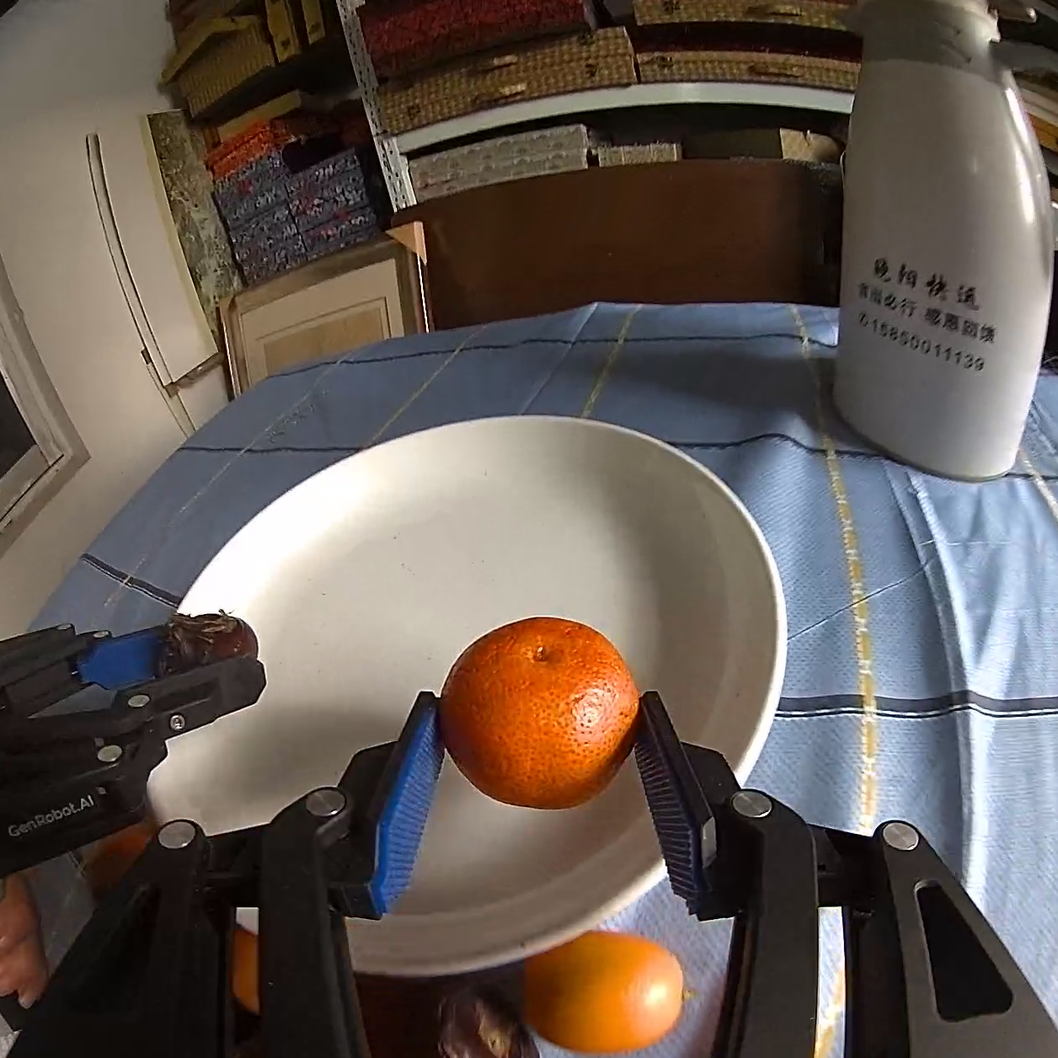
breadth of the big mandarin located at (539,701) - 4.4 cm
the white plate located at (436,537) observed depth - 25.1 cm
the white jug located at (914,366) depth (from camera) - 20.6 cm
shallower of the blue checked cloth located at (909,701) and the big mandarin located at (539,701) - The big mandarin
